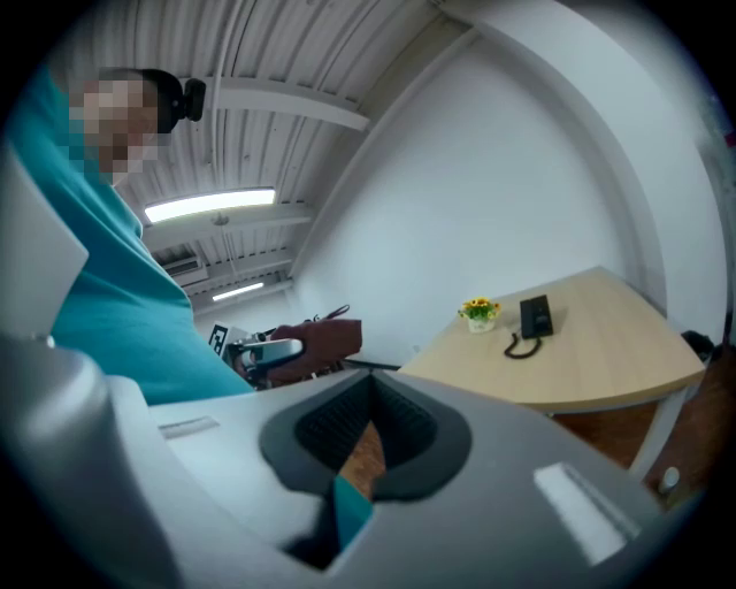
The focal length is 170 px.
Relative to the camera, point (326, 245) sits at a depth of two hundred sixty-eight centimetres.
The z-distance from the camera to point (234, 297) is three hundred ninety-four centimetres.
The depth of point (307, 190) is two hundred thirty-three centimetres.
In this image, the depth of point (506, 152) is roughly seventy-four centimetres.
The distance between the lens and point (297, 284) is four hundred thirty-seven centimetres.
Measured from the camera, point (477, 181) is ninety-five centimetres away.
